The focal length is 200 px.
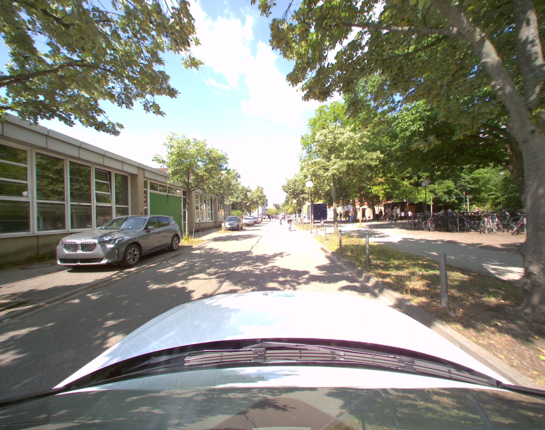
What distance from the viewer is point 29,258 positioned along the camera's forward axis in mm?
7123

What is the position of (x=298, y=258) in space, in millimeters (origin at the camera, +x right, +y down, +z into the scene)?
(780, 1552, 7091)

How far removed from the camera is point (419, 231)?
500 inches

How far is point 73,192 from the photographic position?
30.3 feet

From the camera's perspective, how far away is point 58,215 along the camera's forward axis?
910 centimetres

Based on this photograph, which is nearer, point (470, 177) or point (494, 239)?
point (494, 239)

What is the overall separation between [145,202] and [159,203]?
60.4 inches

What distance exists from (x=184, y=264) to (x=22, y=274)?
4396 millimetres

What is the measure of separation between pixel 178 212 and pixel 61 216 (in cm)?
893

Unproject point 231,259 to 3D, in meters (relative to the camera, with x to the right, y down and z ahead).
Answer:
(-1.62, 1.61, 7.30)

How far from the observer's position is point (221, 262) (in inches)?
274

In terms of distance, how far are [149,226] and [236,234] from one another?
1075 centimetres

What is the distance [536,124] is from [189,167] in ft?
40.7

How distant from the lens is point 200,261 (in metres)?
7.18

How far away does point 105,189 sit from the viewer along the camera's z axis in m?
10.9

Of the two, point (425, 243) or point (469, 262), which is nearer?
point (469, 262)

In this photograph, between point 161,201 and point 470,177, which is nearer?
point 161,201

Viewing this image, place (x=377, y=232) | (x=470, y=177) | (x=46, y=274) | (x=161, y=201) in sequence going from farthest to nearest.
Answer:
1. (x=470, y=177)
2. (x=161, y=201)
3. (x=377, y=232)
4. (x=46, y=274)

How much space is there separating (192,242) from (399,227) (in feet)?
50.0

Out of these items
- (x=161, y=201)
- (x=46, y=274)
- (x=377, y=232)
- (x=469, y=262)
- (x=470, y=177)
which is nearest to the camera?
(x=469, y=262)

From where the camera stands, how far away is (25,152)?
738 centimetres

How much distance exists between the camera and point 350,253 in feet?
23.5

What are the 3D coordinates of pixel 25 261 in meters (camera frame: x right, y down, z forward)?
(-8.69, 1.65, 7.07)
